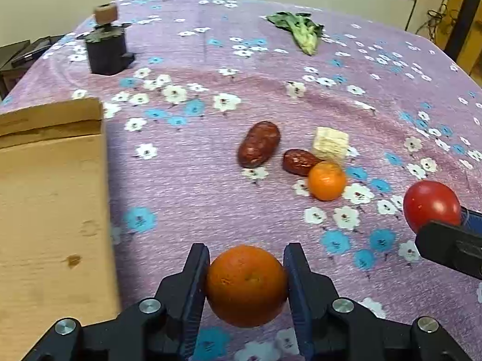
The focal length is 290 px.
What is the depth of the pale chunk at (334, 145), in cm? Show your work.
Physical size: about 3.2 cm
Opposite edges: (313, 139), (348, 149)
Size in pixels = sqrt((348 - 313)^2 + (149 - 139)^2) = 36 px
Depth = focal length * physical size / size in pixels = 290 * 3.2 / 36 = 25.8 cm
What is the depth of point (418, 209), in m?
0.118
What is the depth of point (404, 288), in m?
0.181
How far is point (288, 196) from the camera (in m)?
0.232
